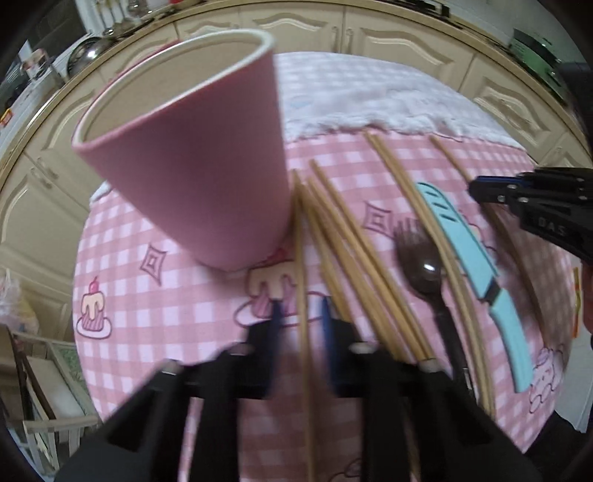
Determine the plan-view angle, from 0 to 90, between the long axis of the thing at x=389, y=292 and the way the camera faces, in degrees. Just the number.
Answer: 22
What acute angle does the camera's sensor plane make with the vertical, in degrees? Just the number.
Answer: 68
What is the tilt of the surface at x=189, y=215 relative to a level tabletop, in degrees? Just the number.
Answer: 89
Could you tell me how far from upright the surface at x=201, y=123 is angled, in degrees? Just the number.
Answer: 1
